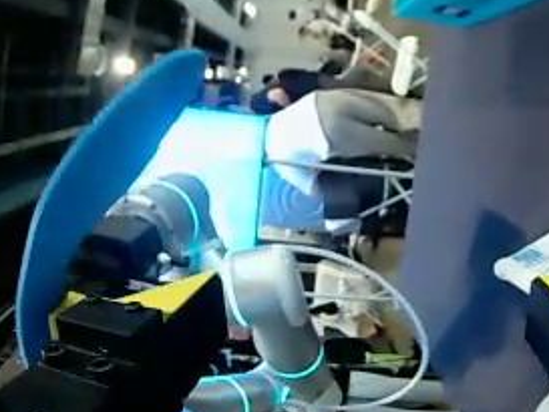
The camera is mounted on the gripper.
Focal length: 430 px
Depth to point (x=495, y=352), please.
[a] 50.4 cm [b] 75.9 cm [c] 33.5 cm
a

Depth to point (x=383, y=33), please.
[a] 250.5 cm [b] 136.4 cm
a

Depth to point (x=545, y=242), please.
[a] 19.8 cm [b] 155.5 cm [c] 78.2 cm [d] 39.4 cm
a

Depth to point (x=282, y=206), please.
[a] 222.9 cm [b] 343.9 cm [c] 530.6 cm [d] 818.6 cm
b

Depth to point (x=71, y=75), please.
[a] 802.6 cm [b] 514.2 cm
b

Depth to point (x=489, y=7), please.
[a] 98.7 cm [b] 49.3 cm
b

